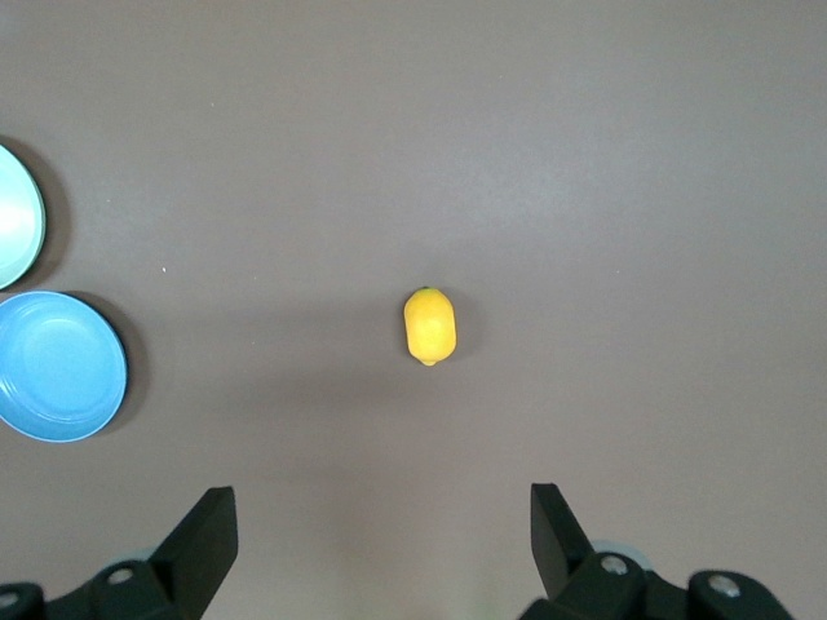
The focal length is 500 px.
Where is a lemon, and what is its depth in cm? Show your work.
Location: (429, 327)
Edges: (426, 287), (435, 364)
Apparent size = sqrt((435 - 426)**2 + (364 - 287)**2) = 78 px
Actual size ~ 8.8 cm
Distance = focal length * actual size / apparent size = 500 * 8.8 / 78 = 56.4 cm
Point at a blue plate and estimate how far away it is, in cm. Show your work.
Location: (58, 368)
Edges: (63, 293), (63, 442)
Apparent size = 442 - 293 = 149 px
Actual size ~ 19.7 cm
Distance = focal length * actual size / apparent size = 500 * 19.7 / 149 = 66.1 cm
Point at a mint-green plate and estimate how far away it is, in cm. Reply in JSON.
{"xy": [14, 213], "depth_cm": 61.1}
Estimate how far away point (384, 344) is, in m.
0.625
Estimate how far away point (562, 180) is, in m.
0.581
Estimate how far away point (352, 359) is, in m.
0.630
